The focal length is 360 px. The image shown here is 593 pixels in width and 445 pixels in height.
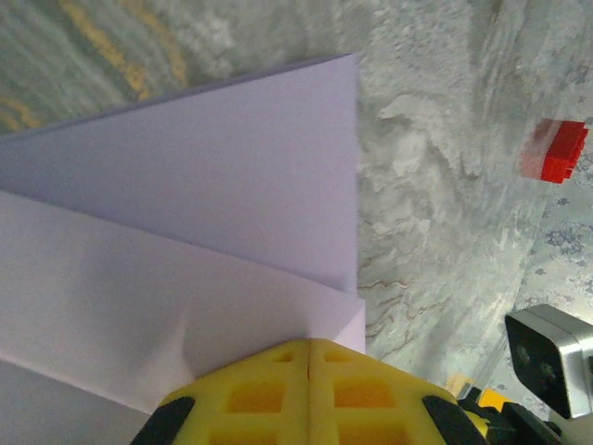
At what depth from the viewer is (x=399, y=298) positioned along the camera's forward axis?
15.6 centimetres

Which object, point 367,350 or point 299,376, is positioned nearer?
point 299,376

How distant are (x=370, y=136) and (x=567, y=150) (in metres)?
0.357

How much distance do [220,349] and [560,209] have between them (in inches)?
24.30

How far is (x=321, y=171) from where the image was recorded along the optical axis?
0.085 meters

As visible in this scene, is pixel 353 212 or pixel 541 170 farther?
pixel 541 170

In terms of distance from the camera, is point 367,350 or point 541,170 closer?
point 367,350

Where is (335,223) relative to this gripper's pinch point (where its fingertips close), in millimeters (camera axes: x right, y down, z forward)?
(8, -35, 1)

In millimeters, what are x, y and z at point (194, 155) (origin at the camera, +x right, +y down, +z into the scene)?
(-18, -11, 60)

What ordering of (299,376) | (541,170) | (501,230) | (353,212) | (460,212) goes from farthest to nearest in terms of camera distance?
(541,170) > (501,230) > (460,212) > (353,212) > (299,376)

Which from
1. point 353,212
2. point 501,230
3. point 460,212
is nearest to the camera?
point 353,212

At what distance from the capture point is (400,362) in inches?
7.28

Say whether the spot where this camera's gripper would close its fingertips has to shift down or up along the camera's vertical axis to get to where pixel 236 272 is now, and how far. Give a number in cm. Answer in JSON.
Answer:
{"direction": "up", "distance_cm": 2.5}

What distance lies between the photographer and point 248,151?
0.223 ft

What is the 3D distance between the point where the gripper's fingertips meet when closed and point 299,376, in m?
0.023

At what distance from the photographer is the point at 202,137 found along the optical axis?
6.0 centimetres

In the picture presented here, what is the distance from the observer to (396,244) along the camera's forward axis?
5.39 inches

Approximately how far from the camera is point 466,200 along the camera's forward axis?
19.1 cm

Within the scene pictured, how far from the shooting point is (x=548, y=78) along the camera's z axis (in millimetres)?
265

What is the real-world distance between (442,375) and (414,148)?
0.719 ft

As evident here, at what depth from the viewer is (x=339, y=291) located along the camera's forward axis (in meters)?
0.102

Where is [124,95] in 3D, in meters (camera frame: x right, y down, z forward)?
(-0.025, -0.018, 0.050)

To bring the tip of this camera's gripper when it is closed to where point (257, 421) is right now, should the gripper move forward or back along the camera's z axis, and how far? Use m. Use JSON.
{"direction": "back", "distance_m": 0.035}

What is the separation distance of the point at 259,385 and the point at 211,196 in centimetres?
3.8

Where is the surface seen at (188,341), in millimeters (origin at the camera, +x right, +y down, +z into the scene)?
(-21, 22, 68)

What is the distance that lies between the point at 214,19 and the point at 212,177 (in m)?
0.025
